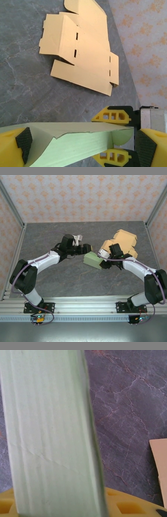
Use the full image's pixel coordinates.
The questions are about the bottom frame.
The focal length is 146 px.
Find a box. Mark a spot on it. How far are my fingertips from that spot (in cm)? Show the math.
Where the fingertips would meet: pixel (66, 493), depth ≈ 9.3 cm
Box: pixel (50, 442), depth ≈ 6.1 cm
Forward = object depth - fingertip depth = 6.1 - 9.3 = -3.2 cm
Right of the fingertips ≈ -0.7 cm
Down from the fingertips ≈ -3.3 cm
Straight-line distance = √(forward² + right² + down²) = √((-3.2)² + (-0.7)² + (-3.3)²) = 4.6 cm
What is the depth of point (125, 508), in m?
0.070
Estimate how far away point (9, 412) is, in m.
0.062
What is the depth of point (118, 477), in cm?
16.8
